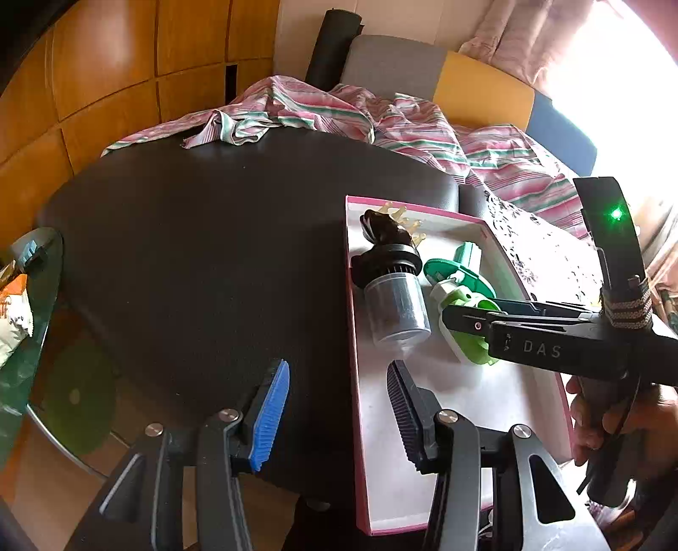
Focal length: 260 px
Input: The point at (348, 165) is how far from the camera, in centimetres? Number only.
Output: 39.7
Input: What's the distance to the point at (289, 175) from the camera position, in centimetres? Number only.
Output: 35.1
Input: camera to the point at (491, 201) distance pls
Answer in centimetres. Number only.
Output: 40.5
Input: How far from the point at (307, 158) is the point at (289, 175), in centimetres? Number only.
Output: 7.3
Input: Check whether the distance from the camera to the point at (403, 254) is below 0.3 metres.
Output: Yes
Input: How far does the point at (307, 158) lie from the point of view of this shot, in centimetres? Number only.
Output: 39.5
